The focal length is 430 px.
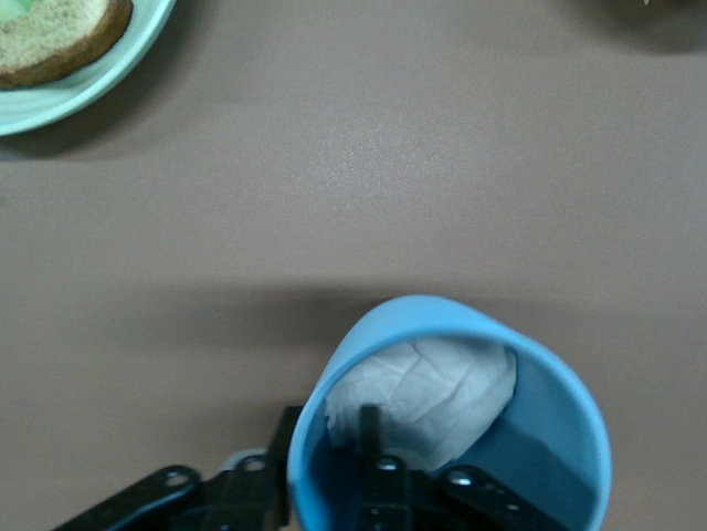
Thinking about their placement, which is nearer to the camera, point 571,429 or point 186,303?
point 571,429

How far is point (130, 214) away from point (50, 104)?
56 millimetres

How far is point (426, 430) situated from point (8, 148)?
0.224m

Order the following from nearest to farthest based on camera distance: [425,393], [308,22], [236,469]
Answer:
[236,469] < [425,393] < [308,22]

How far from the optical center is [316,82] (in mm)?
196

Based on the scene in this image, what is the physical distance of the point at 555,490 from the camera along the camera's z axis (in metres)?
0.126

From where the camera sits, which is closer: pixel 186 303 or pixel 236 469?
pixel 236 469

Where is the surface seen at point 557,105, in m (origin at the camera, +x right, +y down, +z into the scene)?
(0.093, -0.076, 0.197)

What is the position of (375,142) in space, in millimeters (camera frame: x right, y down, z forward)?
(8, -59, 199)

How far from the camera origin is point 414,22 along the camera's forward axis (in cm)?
19.4

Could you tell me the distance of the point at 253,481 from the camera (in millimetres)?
110

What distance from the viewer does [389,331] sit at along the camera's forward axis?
129mm

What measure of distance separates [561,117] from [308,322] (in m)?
0.153

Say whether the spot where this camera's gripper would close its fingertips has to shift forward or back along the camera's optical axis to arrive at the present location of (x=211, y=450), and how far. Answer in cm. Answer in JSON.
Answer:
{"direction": "forward", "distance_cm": 4.8}

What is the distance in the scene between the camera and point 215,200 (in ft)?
0.659

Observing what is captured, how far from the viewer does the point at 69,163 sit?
19.9cm

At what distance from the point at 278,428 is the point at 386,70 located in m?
0.159

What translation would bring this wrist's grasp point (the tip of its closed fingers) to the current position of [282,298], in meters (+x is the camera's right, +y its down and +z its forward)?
(-0.025, -0.049, 0.041)

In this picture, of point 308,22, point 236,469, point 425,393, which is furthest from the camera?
point 308,22

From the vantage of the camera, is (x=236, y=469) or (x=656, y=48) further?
(x=656, y=48)

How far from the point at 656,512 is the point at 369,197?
21.5cm

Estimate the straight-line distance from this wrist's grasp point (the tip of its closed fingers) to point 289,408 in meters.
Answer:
0.019

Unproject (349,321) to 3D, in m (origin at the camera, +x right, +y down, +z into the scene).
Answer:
(-0.004, 0.024, 0.206)

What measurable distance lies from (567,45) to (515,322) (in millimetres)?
130

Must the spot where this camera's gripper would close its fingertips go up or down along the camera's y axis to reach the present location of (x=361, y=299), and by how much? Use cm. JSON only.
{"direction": "up", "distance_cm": 4.8}

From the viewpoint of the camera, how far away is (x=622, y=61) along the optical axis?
196mm

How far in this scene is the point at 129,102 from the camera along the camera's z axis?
0.196m
